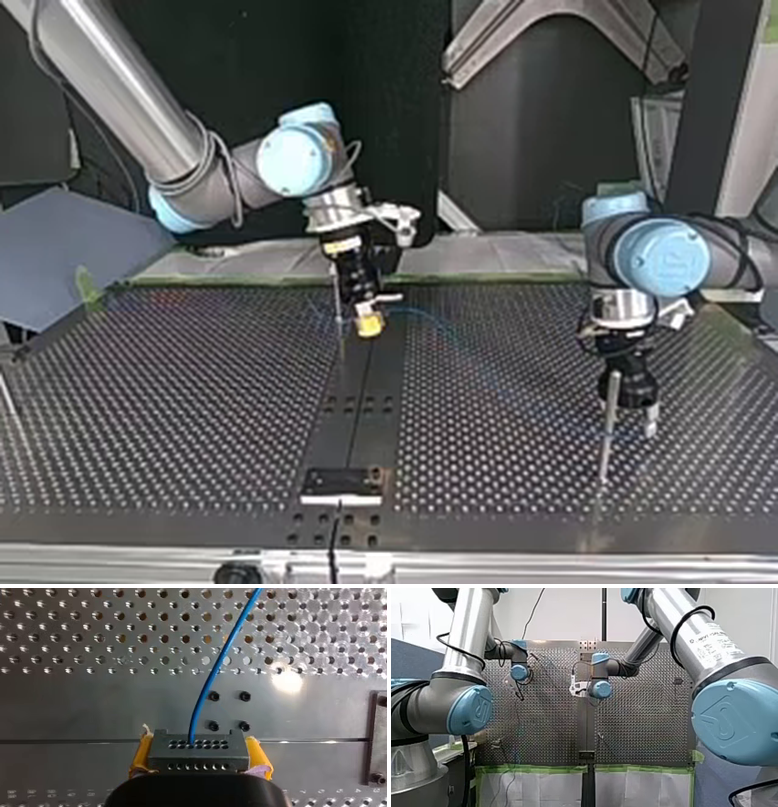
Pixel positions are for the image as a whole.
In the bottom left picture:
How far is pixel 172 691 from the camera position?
26.8 centimetres

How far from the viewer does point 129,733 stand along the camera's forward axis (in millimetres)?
274

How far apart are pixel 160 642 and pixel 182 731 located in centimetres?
8.9

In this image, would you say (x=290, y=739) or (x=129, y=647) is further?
(x=290, y=739)

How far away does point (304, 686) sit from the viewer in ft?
0.89

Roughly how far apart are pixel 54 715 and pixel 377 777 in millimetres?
332

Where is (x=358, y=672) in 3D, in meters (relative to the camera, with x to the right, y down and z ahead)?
(0.160, -0.032, 0.271)

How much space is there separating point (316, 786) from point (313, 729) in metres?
0.06

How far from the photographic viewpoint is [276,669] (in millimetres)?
268

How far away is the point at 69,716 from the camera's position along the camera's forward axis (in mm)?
269

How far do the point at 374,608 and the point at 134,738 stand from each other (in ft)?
0.86

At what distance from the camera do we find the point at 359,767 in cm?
28.7

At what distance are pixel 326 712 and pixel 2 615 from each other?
0.32m

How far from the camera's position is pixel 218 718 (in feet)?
0.90

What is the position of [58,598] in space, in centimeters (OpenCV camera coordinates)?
(-12.3, -9.7, 25.1)

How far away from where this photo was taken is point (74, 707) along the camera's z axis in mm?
268

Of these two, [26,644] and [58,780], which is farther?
[58,780]

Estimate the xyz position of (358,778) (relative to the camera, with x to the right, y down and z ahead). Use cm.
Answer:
(17.1, 7.7, 28.9)

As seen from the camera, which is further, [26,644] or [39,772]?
[39,772]

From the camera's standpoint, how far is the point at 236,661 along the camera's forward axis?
265mm
